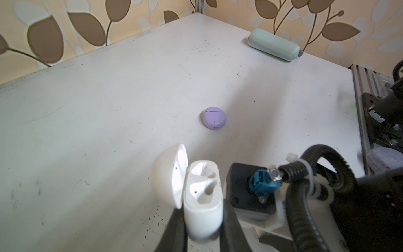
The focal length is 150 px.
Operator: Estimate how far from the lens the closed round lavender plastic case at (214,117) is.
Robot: Approximately 296 millimeters.
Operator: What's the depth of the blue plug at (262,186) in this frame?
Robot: Roughly 93 millimeters from the viewpoint.
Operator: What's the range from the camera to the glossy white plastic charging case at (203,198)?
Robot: The camera is 76 millimeters from the glossy white plastic charging case at (203,198).
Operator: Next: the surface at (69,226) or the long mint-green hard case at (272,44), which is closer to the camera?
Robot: The surface at (69,226) is closer to the camera.
